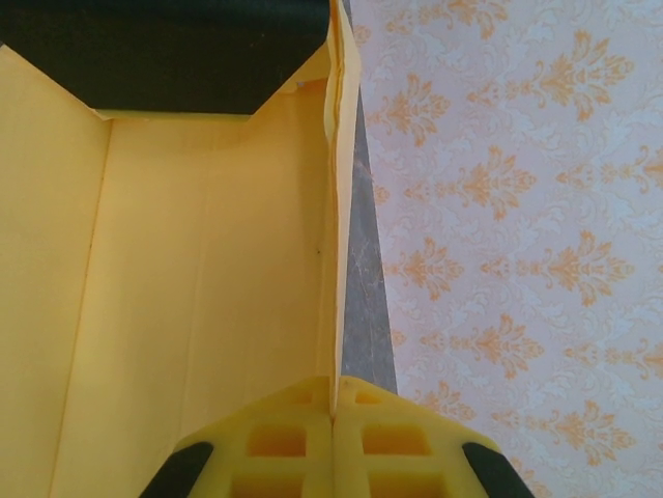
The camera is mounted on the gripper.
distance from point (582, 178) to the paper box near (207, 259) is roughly 28.4cm
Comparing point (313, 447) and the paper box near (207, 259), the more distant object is the paper box near (207, 259).
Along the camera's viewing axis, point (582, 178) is 30.0cm out.
